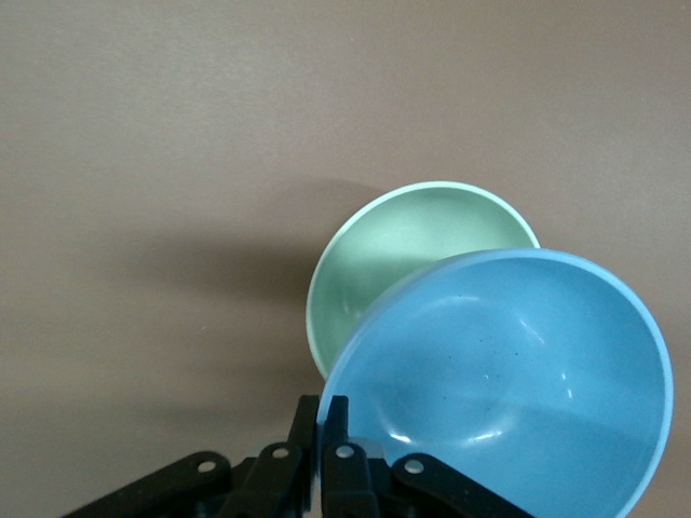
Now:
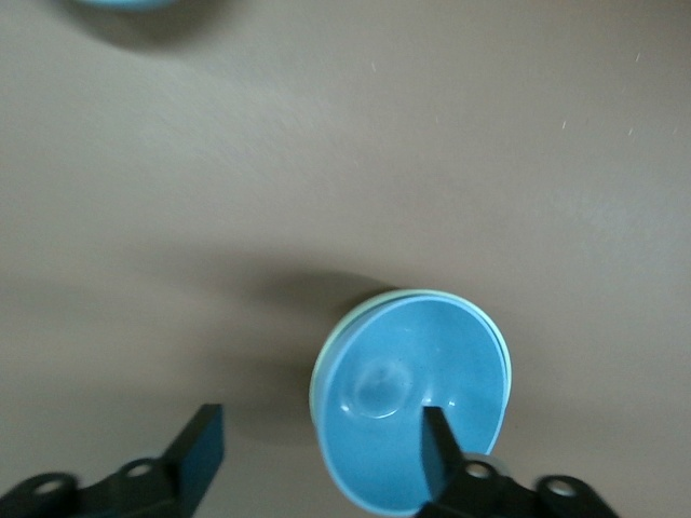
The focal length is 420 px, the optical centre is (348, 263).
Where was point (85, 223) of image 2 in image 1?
[18, 121]
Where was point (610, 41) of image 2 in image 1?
out of view
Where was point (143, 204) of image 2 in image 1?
[91, 95]
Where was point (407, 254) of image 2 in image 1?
[419, 155]
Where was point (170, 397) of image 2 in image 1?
[143, 339]
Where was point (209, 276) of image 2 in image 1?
[182, 187]
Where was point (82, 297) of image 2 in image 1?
[24, 217]
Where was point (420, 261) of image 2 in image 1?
[434, 164]
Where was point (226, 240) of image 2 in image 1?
[199, 140]
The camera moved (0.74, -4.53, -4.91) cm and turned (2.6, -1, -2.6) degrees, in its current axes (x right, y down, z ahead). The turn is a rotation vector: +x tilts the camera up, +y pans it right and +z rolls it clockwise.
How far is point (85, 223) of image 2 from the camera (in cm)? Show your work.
Match in image 1: (18, 121)
Lens distortion: small
Without the rotation = (18, 121) rotated by (-2.6, 1, 2.6) degrees = (41, 129)
Shift in y = 129 - 223 = -94 px
Pixels from centre = 129 - 263 = -134 px
Depth = (focal length * move down - pixels from centre * move ahead) / shift = (420 * (-4.53) - (-134) * (-4.91)) / (-94) = (-1902.6 - 657.94) / (-94) = -2560.54 / (-94) = 27.2 cm
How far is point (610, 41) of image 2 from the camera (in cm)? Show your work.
Match in image 1: out of view, so can't triangulate
Depth by eye: about 30.1 cm
